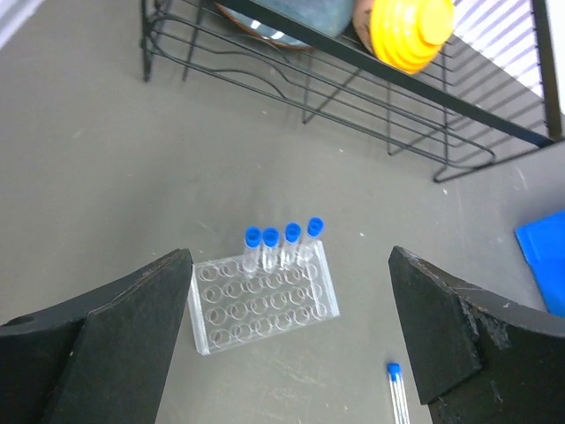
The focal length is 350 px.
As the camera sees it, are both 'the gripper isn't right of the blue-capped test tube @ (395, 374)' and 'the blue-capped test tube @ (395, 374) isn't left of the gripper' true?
yes
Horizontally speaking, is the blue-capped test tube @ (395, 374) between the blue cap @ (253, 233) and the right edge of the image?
yes
